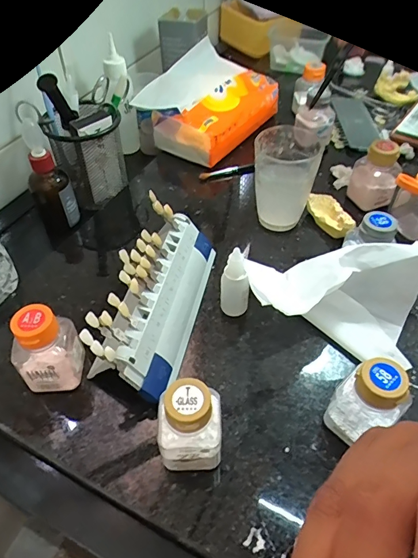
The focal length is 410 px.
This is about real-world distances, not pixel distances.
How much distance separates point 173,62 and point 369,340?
467 millimetres

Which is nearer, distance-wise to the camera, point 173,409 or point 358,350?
point 173,409

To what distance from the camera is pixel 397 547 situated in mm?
119

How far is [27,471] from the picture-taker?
34.1cm

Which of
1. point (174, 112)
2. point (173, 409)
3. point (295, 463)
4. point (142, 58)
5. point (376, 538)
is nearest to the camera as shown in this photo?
point (376, 538)

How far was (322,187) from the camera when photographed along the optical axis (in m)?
0.513

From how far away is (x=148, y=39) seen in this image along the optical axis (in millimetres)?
629

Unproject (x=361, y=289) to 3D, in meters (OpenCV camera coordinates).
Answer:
(0.133, 0.009, 0.361)

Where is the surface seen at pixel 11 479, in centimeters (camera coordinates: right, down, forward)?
(-16.1, 16.3, 33.6)

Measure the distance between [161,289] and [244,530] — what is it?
0.606ft

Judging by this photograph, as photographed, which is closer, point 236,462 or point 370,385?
point 370,385

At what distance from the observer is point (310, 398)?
1.069 ft

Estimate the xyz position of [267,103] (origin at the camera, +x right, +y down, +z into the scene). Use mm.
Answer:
(80, -240, 566)

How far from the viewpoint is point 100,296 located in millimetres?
397

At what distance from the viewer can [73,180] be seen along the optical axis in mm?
501

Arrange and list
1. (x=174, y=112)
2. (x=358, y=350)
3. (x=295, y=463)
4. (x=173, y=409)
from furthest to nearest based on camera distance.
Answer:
(x=174, y=112), (x=358, y=350), (x=295, y=463), (x=173, y=409)

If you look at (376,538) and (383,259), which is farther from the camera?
(383,259)

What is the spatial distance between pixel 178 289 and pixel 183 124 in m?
0.249

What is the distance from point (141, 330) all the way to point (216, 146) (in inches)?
11.26

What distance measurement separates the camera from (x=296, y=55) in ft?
2.288

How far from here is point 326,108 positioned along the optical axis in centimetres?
51.9

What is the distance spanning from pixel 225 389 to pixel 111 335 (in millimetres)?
101

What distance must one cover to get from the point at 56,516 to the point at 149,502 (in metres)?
0.113
